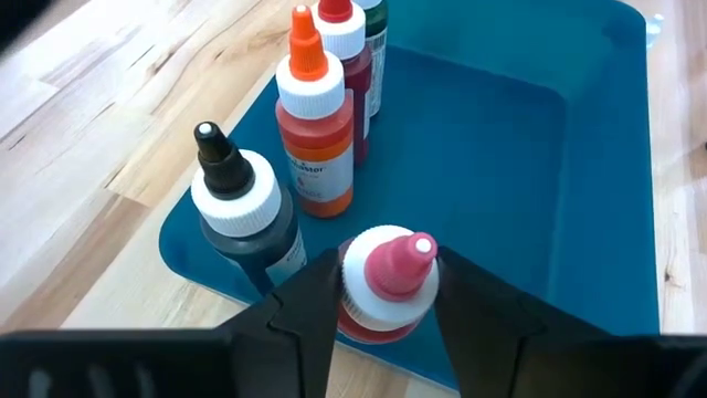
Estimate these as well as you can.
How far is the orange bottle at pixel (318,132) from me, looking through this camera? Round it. 6 in
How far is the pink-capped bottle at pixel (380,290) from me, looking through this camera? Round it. 4 in
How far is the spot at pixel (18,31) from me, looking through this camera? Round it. 12 in
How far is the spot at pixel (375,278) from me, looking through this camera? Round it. 4 in
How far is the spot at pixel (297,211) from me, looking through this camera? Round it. 9 in
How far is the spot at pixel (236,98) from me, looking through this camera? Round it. 11 in
